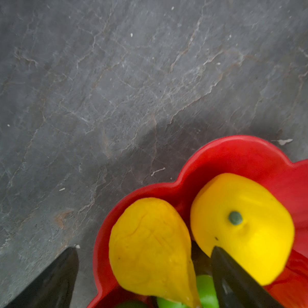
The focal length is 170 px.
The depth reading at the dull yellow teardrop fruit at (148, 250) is 4 in.
